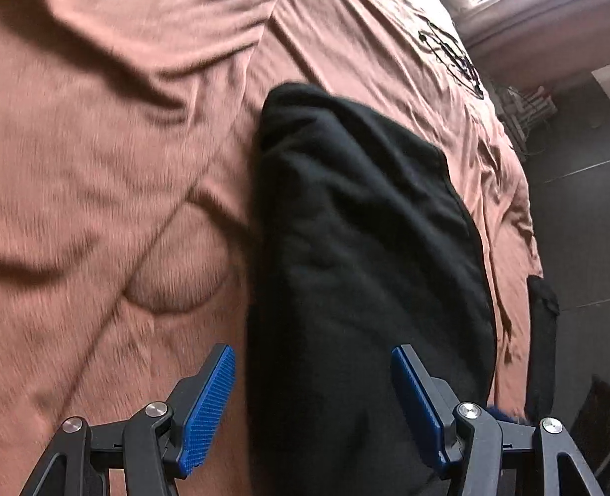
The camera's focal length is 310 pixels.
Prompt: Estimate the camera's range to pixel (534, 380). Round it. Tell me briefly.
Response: 0.43 metres.

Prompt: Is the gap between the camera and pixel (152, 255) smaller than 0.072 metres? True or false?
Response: False.

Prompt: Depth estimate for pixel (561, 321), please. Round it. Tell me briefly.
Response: About 1.07 metres.

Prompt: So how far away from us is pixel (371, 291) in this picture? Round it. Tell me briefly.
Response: Its depth is about 0.13 metres.

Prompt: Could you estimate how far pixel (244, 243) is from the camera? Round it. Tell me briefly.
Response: Its depth is about 0.15 metres.

